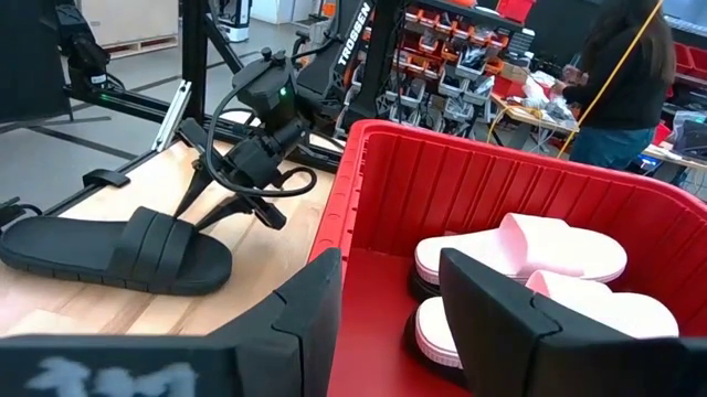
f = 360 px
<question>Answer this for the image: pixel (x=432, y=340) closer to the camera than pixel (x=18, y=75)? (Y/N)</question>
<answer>Y</answer>
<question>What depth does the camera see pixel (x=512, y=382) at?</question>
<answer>0.07 m</answer>
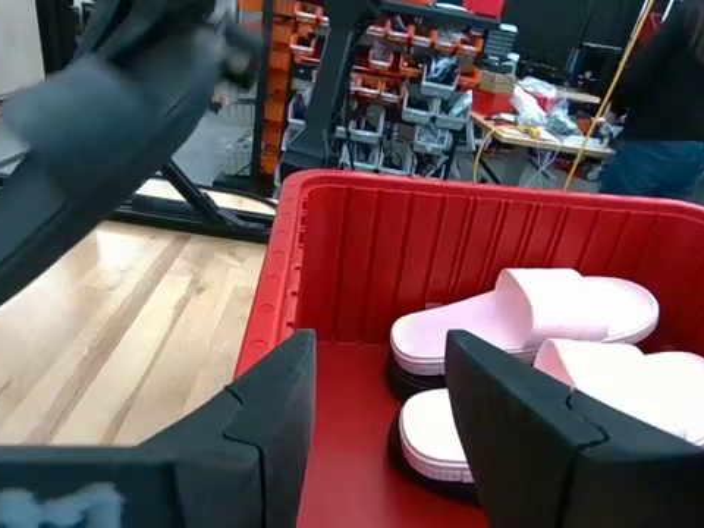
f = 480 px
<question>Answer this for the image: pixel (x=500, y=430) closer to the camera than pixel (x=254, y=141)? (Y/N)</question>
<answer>Y</answer>
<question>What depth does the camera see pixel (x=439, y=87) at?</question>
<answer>2.13 m</answer>
